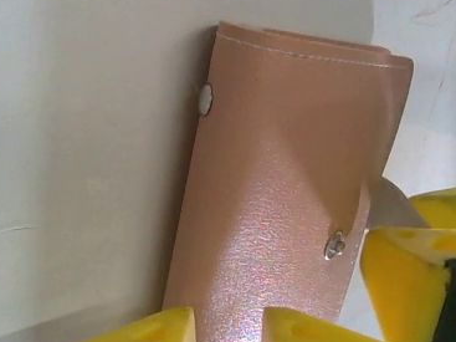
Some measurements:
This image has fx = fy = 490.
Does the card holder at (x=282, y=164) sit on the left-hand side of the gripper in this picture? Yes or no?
No
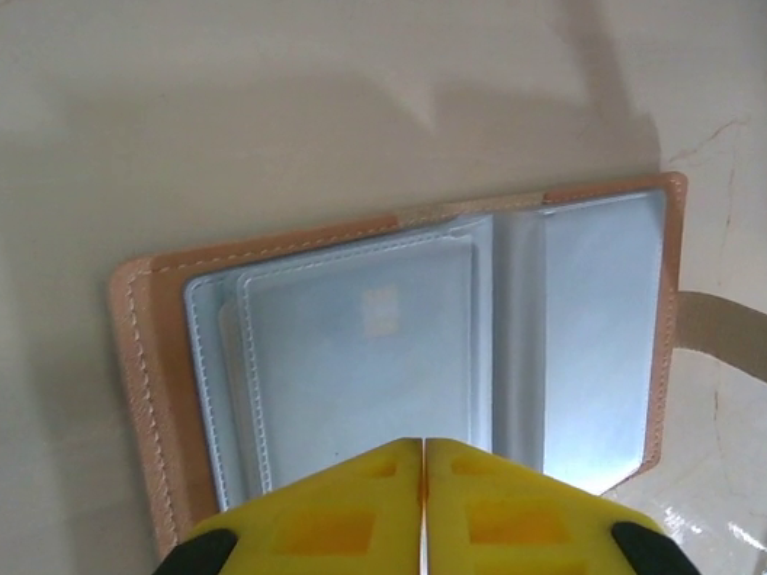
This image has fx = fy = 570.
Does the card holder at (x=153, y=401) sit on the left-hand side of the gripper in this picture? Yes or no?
Yes
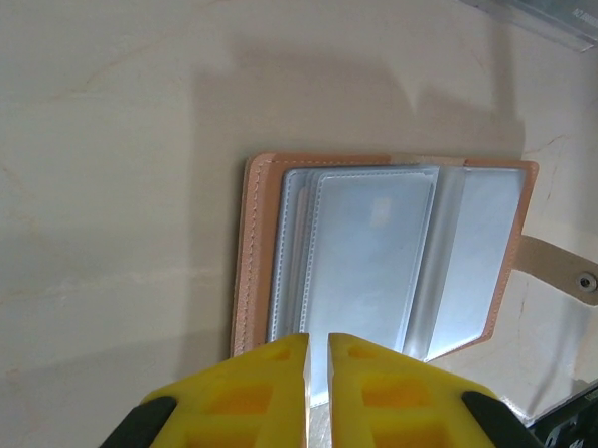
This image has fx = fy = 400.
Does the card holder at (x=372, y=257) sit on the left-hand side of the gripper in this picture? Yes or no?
No
